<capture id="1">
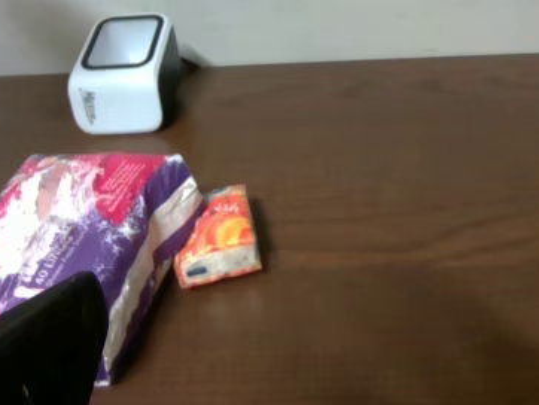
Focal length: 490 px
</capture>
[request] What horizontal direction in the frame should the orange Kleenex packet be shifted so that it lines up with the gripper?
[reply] right
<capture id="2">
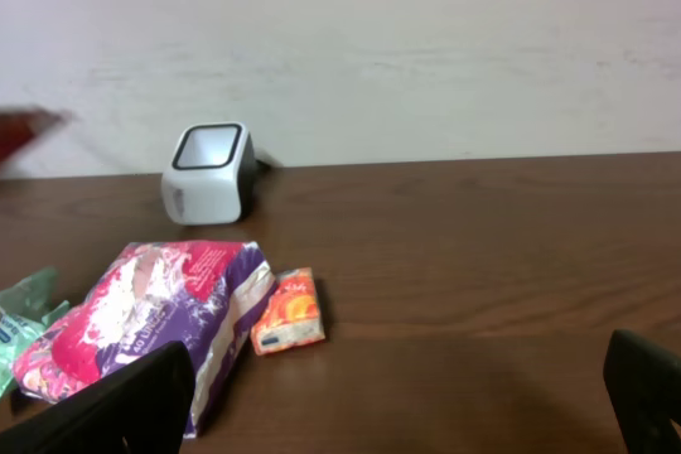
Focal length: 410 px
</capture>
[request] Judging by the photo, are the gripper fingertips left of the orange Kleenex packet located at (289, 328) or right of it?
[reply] right
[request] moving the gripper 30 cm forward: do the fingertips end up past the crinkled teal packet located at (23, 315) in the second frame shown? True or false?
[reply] true
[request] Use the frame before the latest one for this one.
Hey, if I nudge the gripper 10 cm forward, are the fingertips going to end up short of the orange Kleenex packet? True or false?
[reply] true
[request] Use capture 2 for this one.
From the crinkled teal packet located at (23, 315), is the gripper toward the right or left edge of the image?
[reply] right
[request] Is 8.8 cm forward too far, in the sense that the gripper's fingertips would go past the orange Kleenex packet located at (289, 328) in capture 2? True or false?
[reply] false
